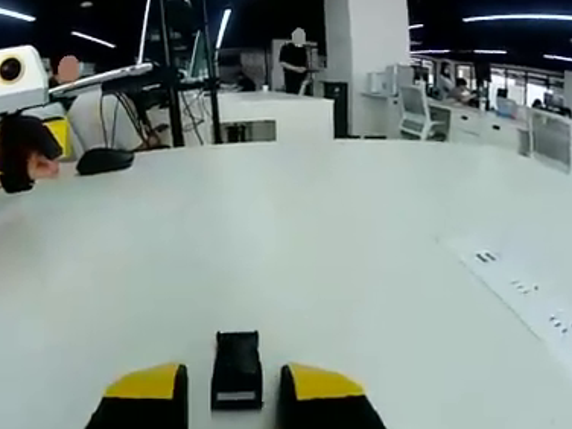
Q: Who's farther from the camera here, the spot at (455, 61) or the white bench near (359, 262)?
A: It's the spot at (455, 61).
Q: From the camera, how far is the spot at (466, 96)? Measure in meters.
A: 3.845 meters, roughly.
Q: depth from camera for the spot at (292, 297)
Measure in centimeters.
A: Maybe 17.6 centimeters.
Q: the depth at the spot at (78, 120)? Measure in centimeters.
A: Roughly 114.7 centimeters.
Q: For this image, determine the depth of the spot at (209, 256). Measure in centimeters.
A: Roughly 21.6 centimeters.
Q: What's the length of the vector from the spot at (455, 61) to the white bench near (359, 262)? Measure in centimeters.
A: Somewhere around 574.5 centimeters.
